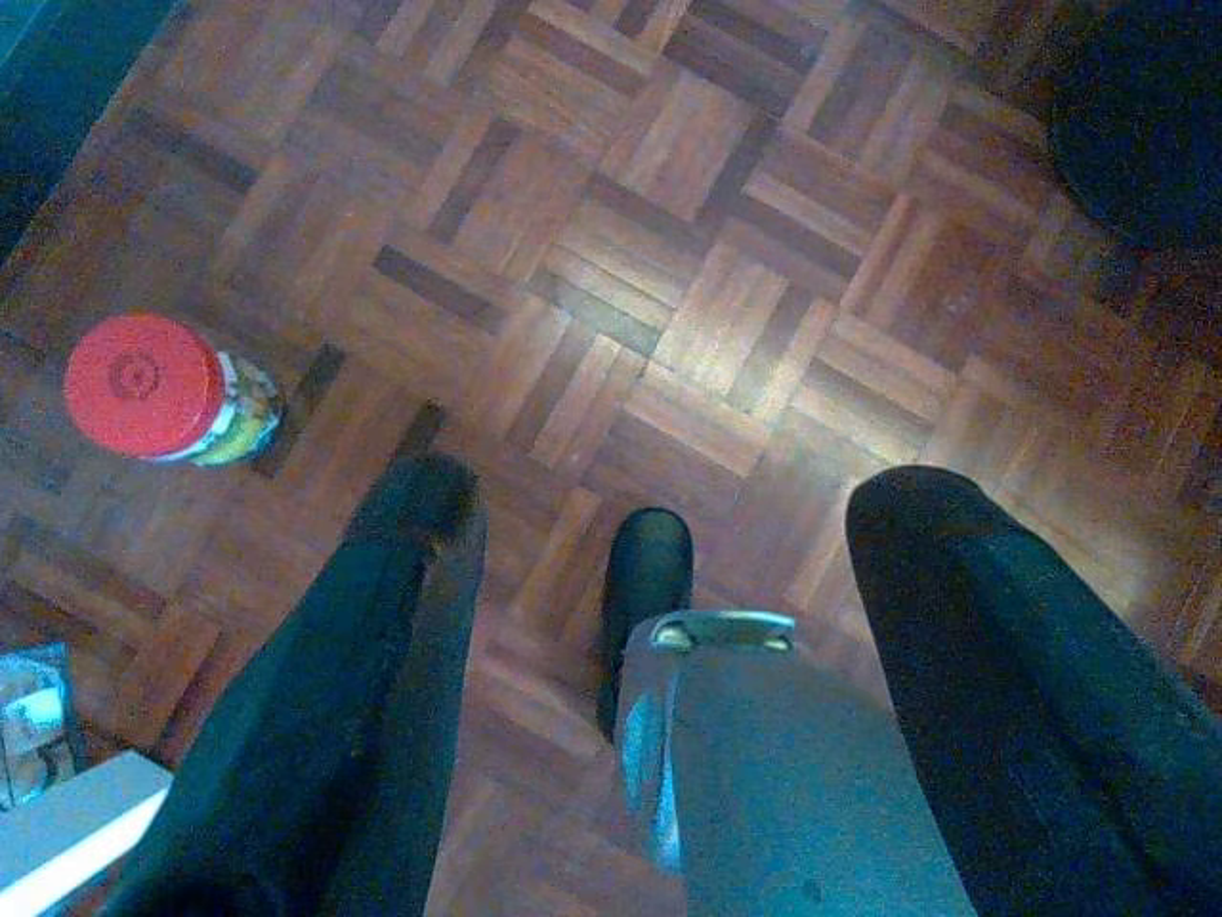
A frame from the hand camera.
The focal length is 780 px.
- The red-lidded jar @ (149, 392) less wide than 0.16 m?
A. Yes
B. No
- A. Yes
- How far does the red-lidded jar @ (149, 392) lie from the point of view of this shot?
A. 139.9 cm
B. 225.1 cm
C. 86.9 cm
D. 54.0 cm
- D. 54.0 cm
